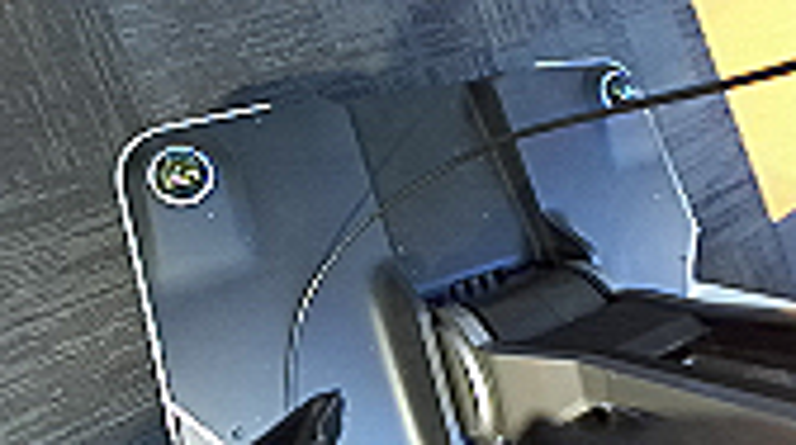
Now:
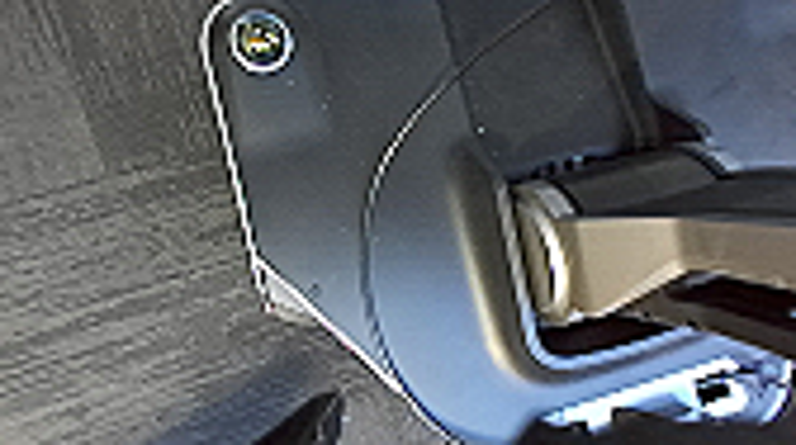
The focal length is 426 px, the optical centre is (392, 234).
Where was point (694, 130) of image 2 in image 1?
[580, 248]
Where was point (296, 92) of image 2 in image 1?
[216, 224]
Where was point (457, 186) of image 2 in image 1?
[381, 309]
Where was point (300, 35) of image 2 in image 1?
[223, 168]
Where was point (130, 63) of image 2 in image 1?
[25, 172]
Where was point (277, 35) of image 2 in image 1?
[197, 168]
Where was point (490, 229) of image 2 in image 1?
[415, 353]
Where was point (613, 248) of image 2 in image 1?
[528, 382]
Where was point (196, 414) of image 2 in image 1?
out of view
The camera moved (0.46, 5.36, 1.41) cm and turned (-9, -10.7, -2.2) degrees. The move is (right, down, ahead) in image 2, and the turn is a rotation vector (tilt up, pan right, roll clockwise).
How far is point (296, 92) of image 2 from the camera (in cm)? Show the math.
In image 1: (216, 224)
Lens distortion: small
Corrected for the turn = (216, 224) rotated by (9, 10.7, 2.2) degrees = (303, 154)
Parallax in y = 154 - 92 = 62 px
Pixels from centre = 154 - 234 = -80 px
Depth = (focal length · move down - pixels from centre · move ahead) / parallax = (426 · 5.36 - (-80) · 1.41) / 62 = (2283.36 - (-112.8)) / 62 = 2396.16 / 62 = 38.6 cm
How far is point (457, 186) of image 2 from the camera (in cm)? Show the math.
In image 1: (381, 309)
Lens distortion: small
Corrected for the turn = (381, 309) rotated by (9, 10.7, 2.2) degrees = (459, 243)
Parallax in y = 243 - 186 = 57 px
Pixels from centre = 243 - 234 = 9 px
Depth = (focal length · move down - pixels from centre · move ahead) / parallax = (426 · 5.36 - 9 · 1.41) / 57 = (2283.36 - 12.69) / 57 = 2270.67 / 57 = 39.8 cm
